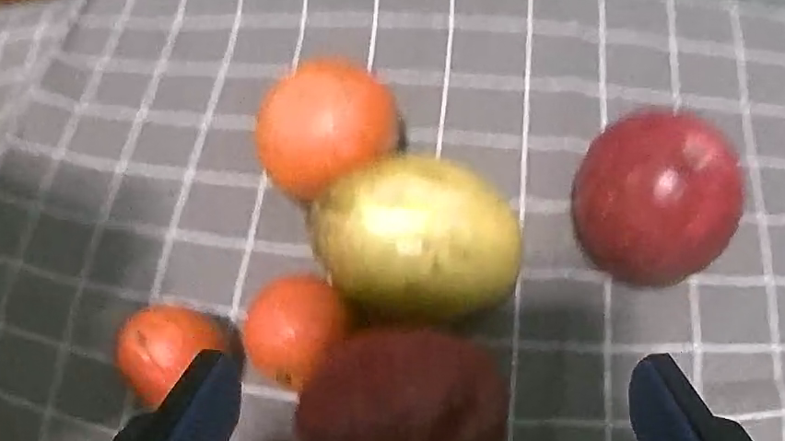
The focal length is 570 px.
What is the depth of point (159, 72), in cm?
29.2
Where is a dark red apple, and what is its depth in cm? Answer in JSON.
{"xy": [656, 187], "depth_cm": 19.6}
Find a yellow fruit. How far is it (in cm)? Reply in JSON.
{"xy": [415, 237], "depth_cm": 19.1}
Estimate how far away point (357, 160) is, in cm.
22.4
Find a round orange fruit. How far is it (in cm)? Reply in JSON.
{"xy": [329, 116], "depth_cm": 22.1}
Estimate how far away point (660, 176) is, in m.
0.196
